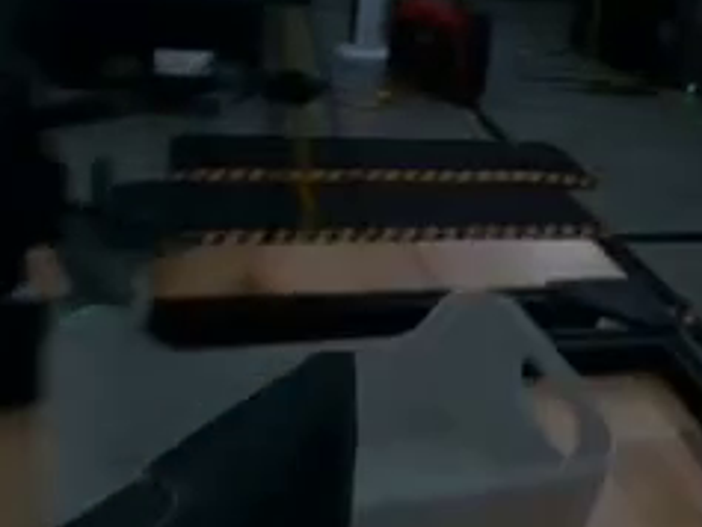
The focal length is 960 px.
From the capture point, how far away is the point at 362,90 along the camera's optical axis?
12.448 ft

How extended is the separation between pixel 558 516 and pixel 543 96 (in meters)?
4.09

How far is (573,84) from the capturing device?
14.635ft

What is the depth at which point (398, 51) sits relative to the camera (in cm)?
402.3

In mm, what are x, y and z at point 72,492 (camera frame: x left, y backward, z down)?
(90, -328, 75)

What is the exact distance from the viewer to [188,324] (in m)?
0.55

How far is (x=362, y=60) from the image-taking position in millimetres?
3739

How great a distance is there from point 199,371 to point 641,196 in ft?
9.77

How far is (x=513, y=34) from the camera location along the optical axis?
4969 millimetres

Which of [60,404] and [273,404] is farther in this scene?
[60,404]

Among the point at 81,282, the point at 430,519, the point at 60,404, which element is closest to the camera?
the point at 430,519

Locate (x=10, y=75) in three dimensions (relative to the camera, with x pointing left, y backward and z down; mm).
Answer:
(150, -442, -84)

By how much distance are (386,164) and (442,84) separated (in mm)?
862

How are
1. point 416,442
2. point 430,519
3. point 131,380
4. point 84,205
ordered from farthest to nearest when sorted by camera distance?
1. point 84,205
2. point 416,442
3. point 131,380
4. point 430,519

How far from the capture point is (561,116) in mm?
3978

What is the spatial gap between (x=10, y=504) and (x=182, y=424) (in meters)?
0.08

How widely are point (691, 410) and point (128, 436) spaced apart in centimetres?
28.9

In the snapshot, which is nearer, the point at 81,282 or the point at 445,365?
the point at 445,365

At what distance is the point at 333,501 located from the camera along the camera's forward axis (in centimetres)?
9.5

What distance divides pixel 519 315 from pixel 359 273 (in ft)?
0.70

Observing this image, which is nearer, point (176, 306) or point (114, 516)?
point (114, 516)

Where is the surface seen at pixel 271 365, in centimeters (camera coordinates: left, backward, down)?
(3.4, -43.4, 4.5)

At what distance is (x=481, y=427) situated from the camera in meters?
0.44
